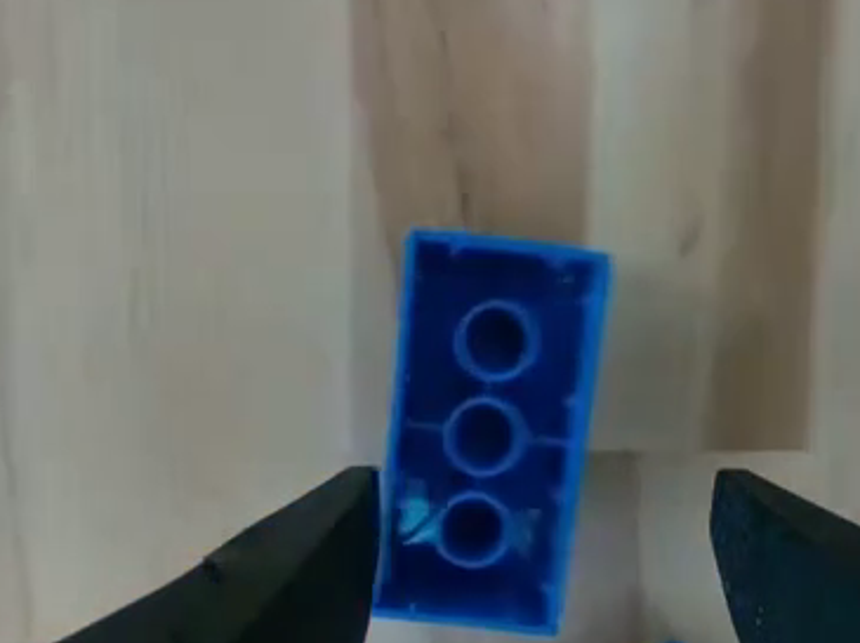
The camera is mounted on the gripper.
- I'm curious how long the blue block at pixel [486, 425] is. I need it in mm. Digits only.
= 61
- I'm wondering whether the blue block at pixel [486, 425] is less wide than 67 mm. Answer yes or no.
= yes
